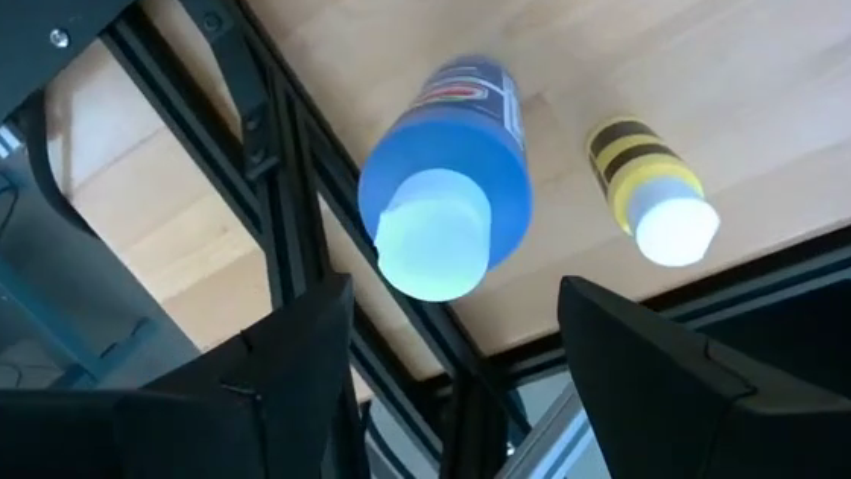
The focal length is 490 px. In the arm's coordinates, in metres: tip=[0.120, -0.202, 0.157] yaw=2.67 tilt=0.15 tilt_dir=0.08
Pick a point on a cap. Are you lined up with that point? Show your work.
Cap: at (436, 218)
Going straight down, the gripper lands at: (455, 274)
Offset right in the image ≈ -0.005 m
Offset up in the image ≈ 0.012 m
Image right, in the arm's axes = (cos(yaw), sin(yaw)) = (cos(2.67), sin(2.67)) = (-0.891, 0.454)
Image up, in the arm's axes = (-sin(yaw), cos(yaw)) = (-0.454, -0.891)
Move = offset right × image right + offset up × image up = -0.005 × (-0.891, 0.454) + 0.012 × (-0.454, -0.891) = (-0.001, -0.013) m
Target = tip + move = (0.120, -0.202) + (-0.001, -0.013) = (0.119, -0.215) m
Length of the move = √((-0.001)² + (-0.013)²) = 0.013 m
Lined up (within 0.02 m)? 0.013 < 0.02, so yes
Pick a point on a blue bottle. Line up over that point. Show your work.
Blue bottle: at (446, 189)
Going straight down, the gripper lands at: (455, 274)
Offset right in the image ≈ -0.004 m
Offset up in the image ≈ 0.016 m
Image right, in the arm's axes = (cos(yaw), sin(yaw)) = (cos(2.67), sin(2.67)) = (-0.891, 0.454)
Image up, in the arm's axes = (-sin(yaw), cos(yaw)) = (-0.454, -0.891)
Move = offset right × image right + offset up × image up = -0.004 × (-0.891, 0.454) + 0.016 × (-0.454, -0.891) = (-0.004, -0.016) m
Target = tip + move = (0.120, -0.202) + (-0.004, -0.016) = (0.116, -0.218) m
Length of the move = √((-0.004)² + (-0.016)²) = 0.016 m
Lined up already (within 0.02 m)? 0.016 < 0.02, so yes
